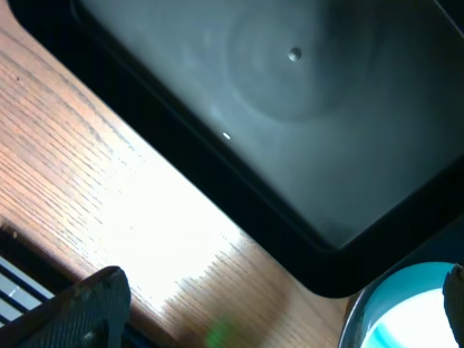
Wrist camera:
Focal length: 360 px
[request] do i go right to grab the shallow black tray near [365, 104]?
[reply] Yes
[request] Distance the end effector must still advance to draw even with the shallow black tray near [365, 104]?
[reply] 15.8 centimetres
